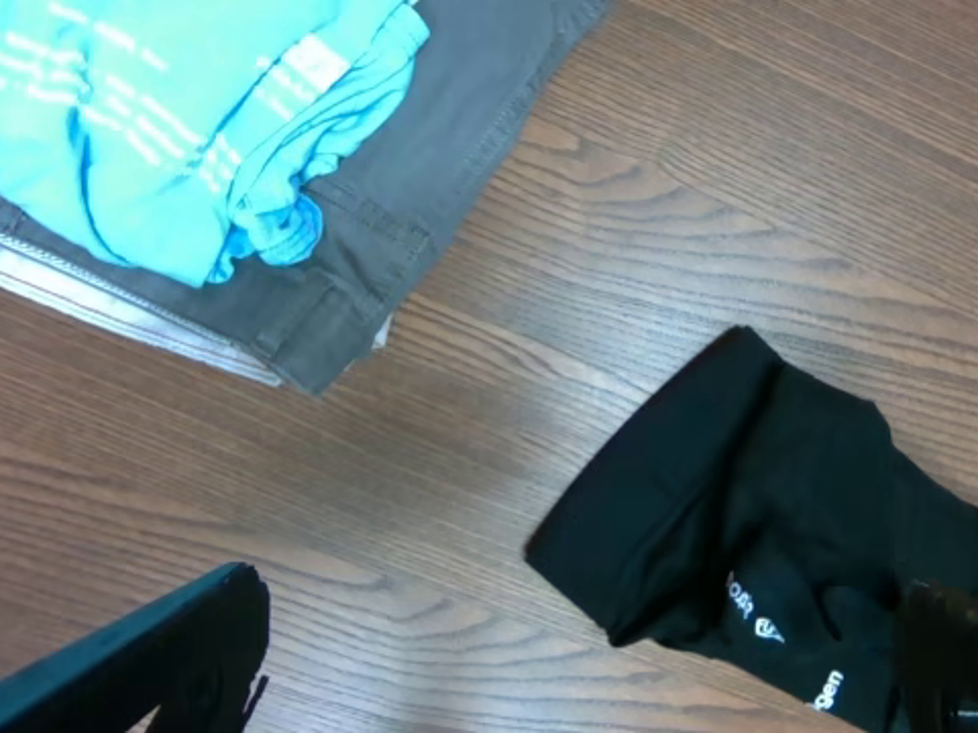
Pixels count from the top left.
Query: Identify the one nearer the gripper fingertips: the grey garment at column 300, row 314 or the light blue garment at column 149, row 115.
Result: grey garment
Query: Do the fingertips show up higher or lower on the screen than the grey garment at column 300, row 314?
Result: lower
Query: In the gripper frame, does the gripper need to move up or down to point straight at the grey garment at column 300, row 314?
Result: down
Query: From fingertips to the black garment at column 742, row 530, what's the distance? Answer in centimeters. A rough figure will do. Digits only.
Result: 33
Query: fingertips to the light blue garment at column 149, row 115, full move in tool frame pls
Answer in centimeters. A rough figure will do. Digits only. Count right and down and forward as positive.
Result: (-18, -5, 22)
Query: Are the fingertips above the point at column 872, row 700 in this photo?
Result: yes
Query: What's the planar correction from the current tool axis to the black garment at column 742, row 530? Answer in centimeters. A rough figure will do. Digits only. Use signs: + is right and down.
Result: (10, 20)
